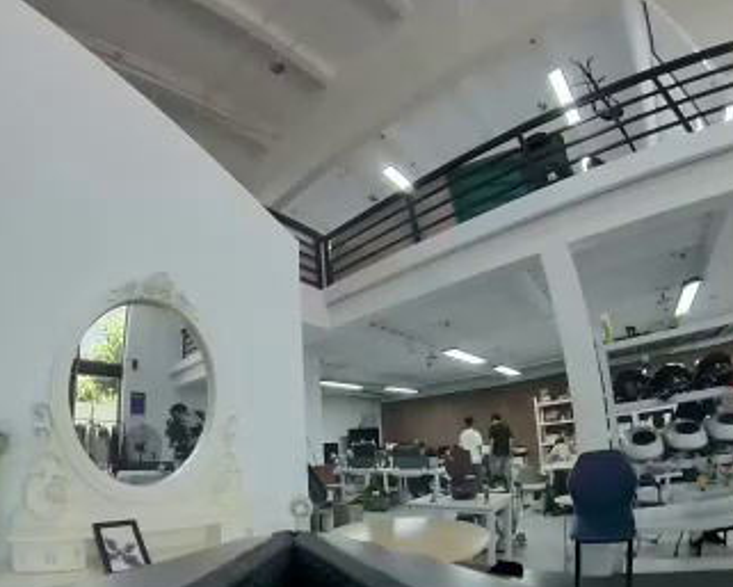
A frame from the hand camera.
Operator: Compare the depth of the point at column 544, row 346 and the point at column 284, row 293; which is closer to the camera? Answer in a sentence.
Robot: It looks like the point at column 284, row 293 is nearer.
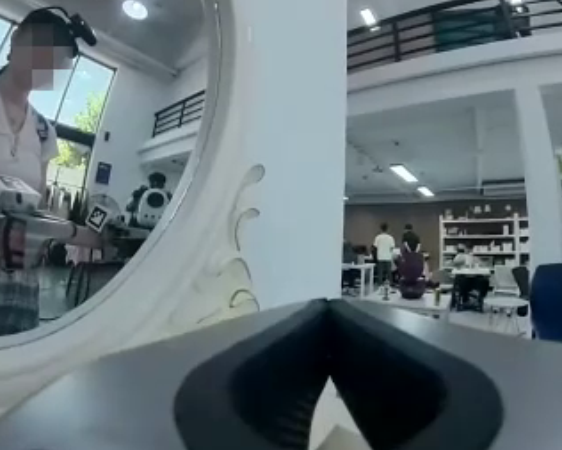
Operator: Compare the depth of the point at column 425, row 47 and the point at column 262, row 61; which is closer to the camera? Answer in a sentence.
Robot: It looks like the point at column 262, row 61 is nearer.
